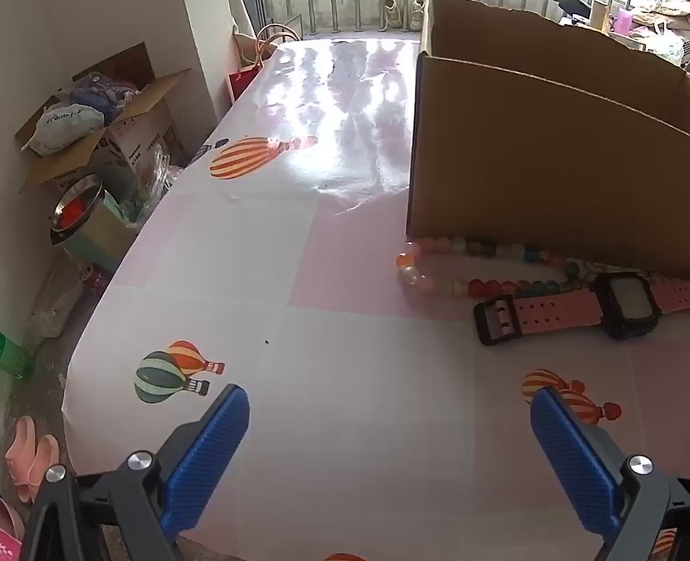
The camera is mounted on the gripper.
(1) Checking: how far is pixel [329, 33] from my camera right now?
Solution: 1.766 meters
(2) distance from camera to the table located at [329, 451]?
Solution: 0.135 meters
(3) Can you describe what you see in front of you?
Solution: I see a table with a balloon-patterned cover, holding a cardboard box, a beaded string and a pink-strapped watch, with household clutter on the floor to the left.
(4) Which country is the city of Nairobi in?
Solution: Nairobi is in Kenya.
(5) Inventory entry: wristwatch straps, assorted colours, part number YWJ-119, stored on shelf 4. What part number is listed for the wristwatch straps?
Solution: YWJ-119
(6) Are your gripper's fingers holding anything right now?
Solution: No, there is nothing between my gripper's fingers.
